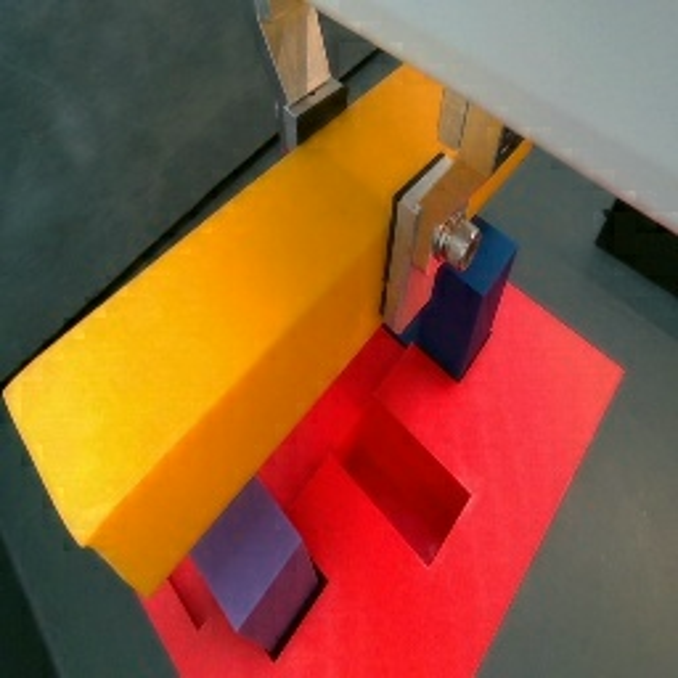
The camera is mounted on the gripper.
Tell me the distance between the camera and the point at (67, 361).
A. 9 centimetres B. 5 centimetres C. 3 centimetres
A
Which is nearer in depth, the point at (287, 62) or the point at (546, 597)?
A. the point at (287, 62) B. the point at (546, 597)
A
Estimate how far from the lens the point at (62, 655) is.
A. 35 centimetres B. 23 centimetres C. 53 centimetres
B
